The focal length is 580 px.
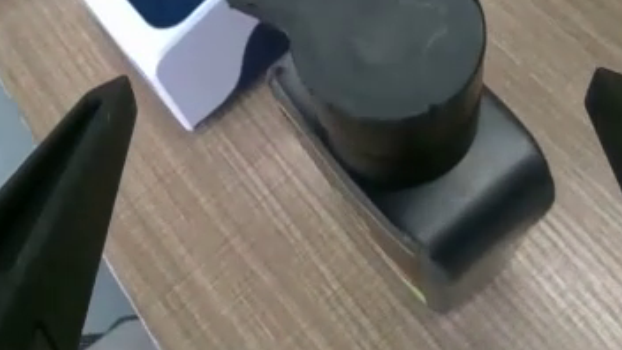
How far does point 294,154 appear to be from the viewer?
235mm

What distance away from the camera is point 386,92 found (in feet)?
0.280

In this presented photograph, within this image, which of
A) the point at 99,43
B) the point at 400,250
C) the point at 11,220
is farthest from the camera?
the point at 99,43

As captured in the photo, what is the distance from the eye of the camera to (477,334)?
0.201 m

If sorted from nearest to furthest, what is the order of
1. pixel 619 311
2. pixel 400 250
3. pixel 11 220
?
pixel 11 220, pixel 400 250, pixel 619 311

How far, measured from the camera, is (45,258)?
0.265 ft

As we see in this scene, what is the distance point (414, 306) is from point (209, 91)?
0.111 m

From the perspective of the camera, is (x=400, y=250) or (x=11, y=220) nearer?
(x=11, y=220)

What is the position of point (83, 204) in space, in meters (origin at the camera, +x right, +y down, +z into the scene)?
(-0.037, 0.005, 0.094)

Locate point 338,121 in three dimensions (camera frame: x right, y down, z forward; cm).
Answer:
(0.4, -0.9, 9.3)

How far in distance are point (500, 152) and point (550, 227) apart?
0.355 ft

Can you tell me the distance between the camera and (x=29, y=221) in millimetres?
86

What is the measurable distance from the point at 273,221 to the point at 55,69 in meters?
0.134

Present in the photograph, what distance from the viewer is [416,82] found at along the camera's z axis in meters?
0.085

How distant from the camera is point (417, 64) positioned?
0.280 feet

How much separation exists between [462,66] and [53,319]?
0.069m

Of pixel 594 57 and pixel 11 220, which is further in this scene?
pixel 594 57

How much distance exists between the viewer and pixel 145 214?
0.782 feet

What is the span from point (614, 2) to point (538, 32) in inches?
1.37

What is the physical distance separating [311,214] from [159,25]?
9.0cm

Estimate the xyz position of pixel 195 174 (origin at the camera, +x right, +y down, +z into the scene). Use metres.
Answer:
(-0.048, -0.001, 0.240)

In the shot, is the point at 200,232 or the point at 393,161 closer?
the point at 393,161

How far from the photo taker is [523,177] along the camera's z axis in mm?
114
